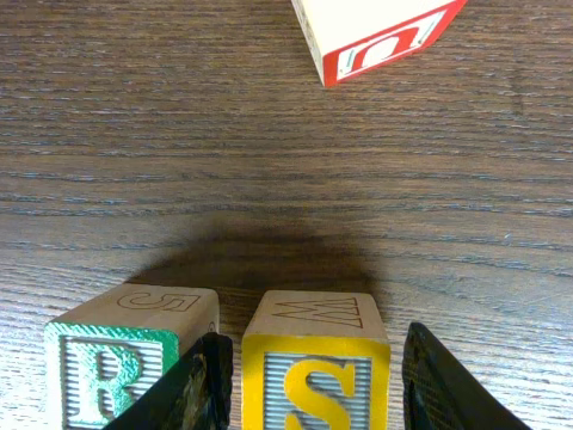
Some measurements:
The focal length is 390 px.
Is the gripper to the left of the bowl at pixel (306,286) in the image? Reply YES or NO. No bowl visible
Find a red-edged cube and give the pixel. (381,35)
